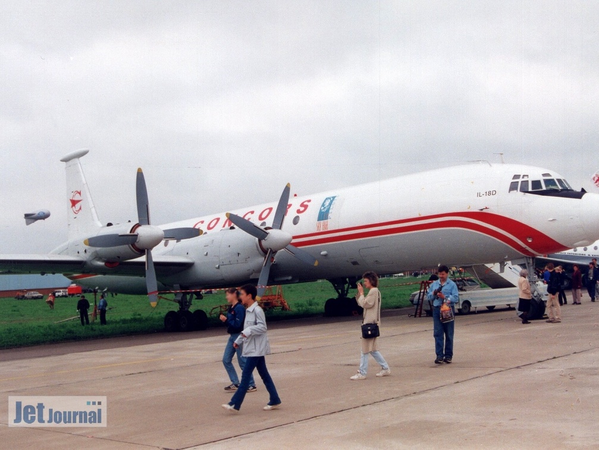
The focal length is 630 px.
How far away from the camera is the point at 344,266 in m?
22.7

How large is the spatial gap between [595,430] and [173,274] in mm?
19590

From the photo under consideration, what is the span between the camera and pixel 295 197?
25531 mm

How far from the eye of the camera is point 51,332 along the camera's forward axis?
26.3 m

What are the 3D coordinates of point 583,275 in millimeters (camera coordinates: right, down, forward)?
(17114, 3068, 38219)

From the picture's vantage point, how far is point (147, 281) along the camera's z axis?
2050 centimetres

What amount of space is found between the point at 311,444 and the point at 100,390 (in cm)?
542

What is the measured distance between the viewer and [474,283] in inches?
1066

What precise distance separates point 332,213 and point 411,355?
10334 mm

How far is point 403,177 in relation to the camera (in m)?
21.3

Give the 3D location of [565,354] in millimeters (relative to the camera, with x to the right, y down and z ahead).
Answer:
(4721, 2292, 11227)

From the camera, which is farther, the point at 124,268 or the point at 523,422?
the point at 124,268

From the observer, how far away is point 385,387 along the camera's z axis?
938 centimetres

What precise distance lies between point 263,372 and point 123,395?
2.96 metres

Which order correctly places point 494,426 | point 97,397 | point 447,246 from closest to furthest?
point 494,426
point 97,397
point 447,246

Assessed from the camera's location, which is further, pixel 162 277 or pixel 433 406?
pixel 162 277

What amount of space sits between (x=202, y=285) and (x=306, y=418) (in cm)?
1648

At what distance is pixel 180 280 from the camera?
79.7 feet

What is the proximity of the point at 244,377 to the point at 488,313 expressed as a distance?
51.6 ft

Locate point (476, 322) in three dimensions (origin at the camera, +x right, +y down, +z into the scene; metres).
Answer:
(5.16, 2.85, 18.45)

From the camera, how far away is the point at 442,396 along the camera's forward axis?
8453 mm

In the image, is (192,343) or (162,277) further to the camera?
(162,277)

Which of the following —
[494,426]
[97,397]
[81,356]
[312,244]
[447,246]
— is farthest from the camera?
[312,244]
